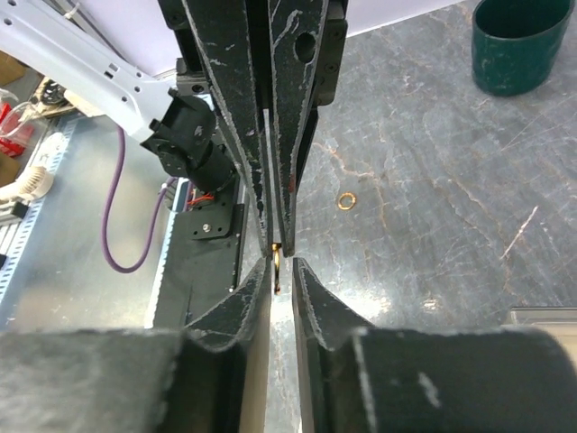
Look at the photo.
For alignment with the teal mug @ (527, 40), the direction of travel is right.
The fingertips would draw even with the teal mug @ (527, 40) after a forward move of 27.7 centimetres.
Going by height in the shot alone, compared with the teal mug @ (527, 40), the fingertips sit lower.
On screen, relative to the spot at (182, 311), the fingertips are higher.
